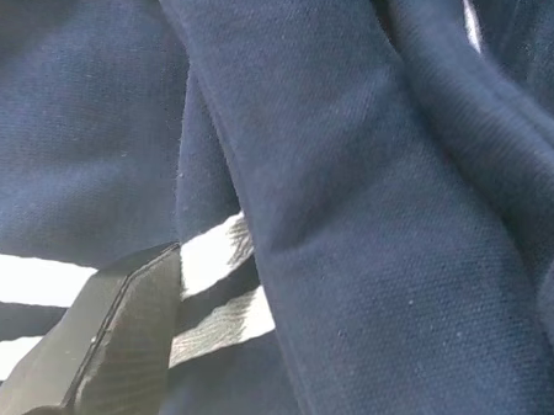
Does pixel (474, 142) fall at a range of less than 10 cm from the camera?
yes

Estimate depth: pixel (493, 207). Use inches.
3.1 in

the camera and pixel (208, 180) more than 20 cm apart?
no

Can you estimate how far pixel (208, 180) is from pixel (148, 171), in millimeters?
18 mm

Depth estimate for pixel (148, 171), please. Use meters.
0.109 m

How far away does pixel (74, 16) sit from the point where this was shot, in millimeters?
110 mm

